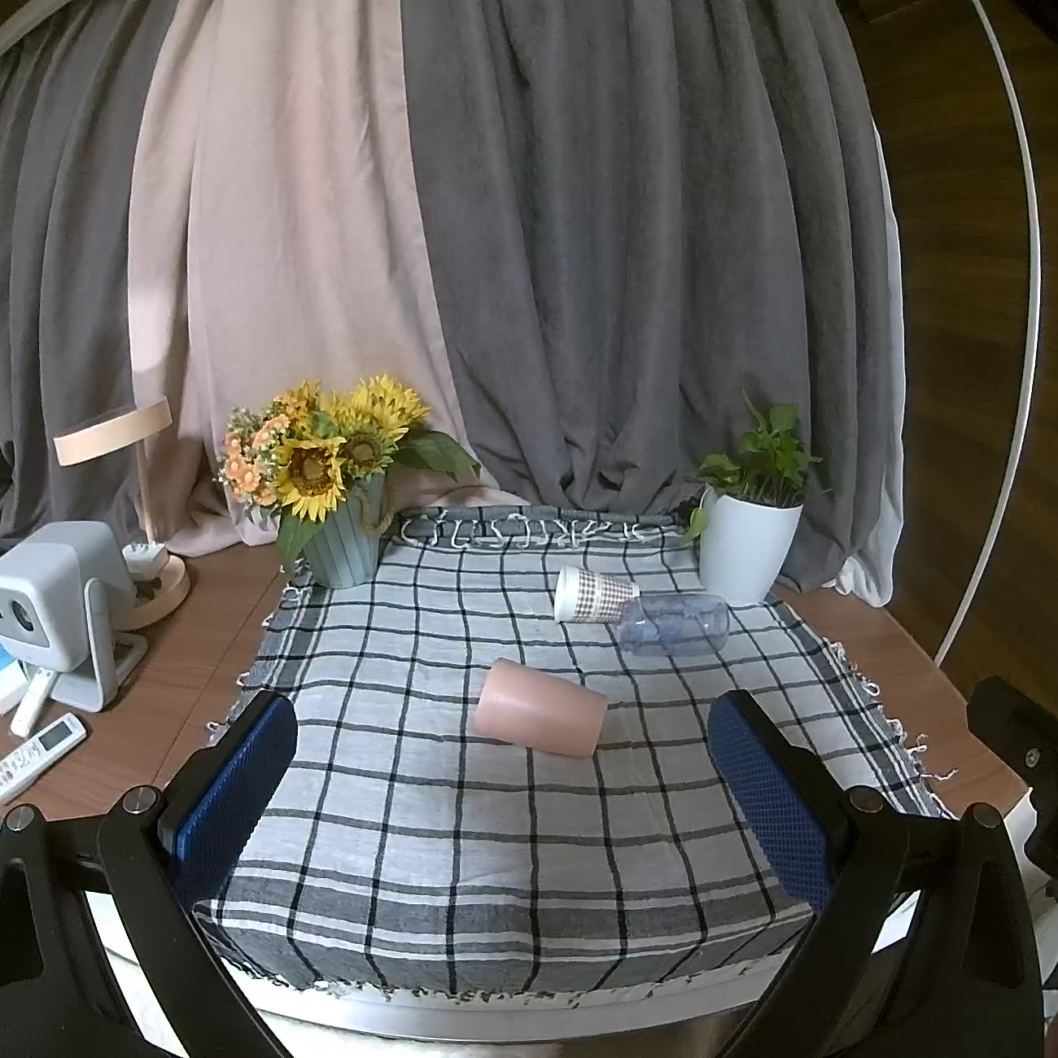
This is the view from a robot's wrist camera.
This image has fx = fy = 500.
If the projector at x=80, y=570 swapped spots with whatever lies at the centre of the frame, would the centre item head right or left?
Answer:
left
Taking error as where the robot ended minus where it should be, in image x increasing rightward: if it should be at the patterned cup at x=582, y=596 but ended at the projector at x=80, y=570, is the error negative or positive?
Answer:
negative
